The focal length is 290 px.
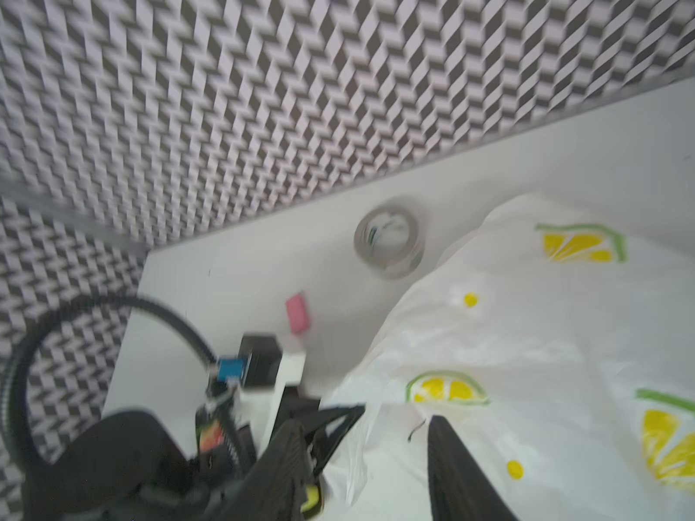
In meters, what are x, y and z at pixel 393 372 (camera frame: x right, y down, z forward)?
(0.042, 0.095, 0.260)

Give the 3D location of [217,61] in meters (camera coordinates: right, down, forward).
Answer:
(-0.168, -0.242, 0.383)

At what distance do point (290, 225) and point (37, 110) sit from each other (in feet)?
1.309

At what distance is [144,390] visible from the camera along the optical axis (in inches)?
21.92

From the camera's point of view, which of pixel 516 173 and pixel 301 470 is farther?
pixel 516 173

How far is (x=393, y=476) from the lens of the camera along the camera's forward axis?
1.149 ft

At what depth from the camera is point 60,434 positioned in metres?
0.595

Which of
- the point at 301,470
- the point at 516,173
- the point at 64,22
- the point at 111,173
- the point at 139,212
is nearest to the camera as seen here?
the point at 301,470

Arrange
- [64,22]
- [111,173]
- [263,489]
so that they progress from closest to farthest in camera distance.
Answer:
[263,489] → [64,22] → [111,173]

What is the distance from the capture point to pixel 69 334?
25.06 inches

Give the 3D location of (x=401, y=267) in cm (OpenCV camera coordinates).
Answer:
(8.3, 1.1, 44.5)

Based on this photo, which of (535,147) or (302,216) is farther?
(302,216)

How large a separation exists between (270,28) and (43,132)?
0.397m

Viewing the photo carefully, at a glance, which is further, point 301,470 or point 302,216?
point 302,216

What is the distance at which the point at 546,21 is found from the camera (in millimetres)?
368

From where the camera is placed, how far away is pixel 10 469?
522mm

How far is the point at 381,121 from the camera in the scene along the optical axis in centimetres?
47.0

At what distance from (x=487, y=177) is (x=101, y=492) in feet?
1.786

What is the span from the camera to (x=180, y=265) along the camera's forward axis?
0.670 meters

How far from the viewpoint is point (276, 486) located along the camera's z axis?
6.6cm

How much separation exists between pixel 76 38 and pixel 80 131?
147mm

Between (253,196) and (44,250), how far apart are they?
48.1 cm

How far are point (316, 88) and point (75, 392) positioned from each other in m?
0.779
